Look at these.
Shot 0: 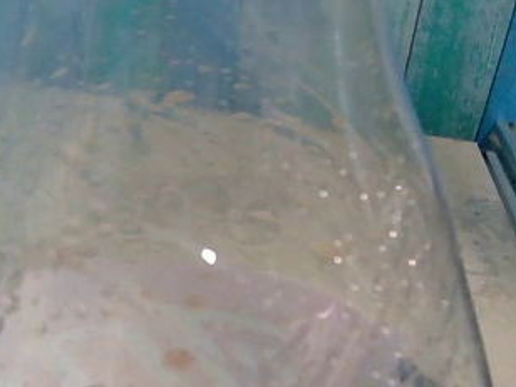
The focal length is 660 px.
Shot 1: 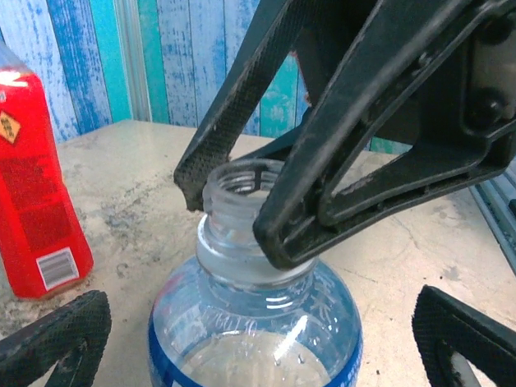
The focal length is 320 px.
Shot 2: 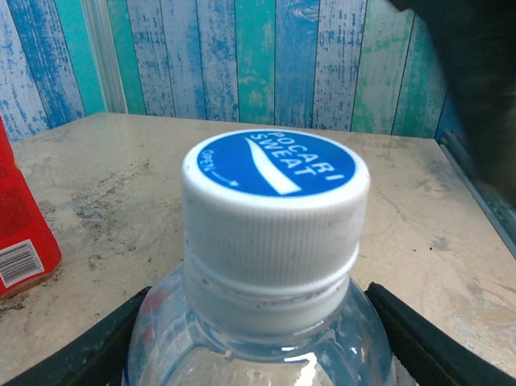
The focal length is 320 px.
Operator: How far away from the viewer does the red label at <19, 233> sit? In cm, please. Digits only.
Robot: 22.2
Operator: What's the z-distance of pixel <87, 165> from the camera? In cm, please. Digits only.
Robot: 45.2
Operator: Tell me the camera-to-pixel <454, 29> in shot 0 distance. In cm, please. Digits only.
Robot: 62.7
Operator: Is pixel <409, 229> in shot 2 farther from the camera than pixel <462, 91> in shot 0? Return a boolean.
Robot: false
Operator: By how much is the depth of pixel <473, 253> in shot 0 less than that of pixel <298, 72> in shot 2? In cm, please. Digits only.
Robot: 18.2
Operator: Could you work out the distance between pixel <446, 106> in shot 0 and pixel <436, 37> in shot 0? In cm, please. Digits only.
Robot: 7.0
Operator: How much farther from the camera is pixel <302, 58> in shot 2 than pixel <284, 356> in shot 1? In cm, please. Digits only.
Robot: 54.1
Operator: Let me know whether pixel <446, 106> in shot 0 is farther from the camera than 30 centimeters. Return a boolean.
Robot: true
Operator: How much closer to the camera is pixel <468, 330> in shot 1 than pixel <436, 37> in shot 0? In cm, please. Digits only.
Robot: 56.1
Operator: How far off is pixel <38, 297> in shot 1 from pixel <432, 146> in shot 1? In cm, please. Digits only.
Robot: 29.5
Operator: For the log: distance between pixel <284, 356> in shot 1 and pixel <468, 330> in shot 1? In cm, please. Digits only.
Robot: 4.2
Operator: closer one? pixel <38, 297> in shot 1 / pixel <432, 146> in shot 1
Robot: pixel <432, 146> in shot 1
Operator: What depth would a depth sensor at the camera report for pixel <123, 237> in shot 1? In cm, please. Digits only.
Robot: 34.4
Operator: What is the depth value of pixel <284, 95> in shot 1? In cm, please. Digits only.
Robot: 67.9
